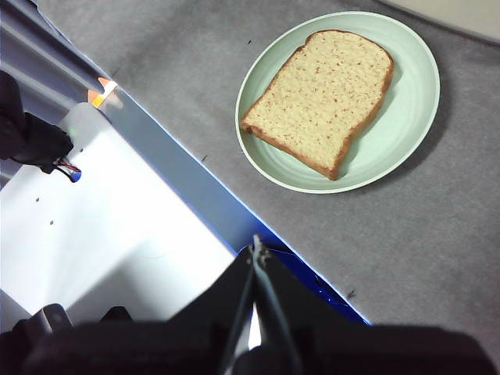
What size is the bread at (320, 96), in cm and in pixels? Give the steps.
Real size ≈ 14.3 cm
Endpoints: (286, 152), (359, 35)
Apparent size = √((359 − 286)² + (152 − 35)²) = 138 px
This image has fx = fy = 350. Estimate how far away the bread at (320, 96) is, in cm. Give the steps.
Depth = focal length × real size ÷ apparent size = 350 × 14.3 ÷ 138 = 36.3 cm
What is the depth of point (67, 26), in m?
0.591
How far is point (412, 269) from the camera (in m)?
0.297
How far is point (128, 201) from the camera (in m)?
0.425
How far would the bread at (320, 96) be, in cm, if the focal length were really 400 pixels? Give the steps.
Depth = focal length × real size ÷ apparent size = 400 × 14.3 ÷ 138 = 41.4 cm
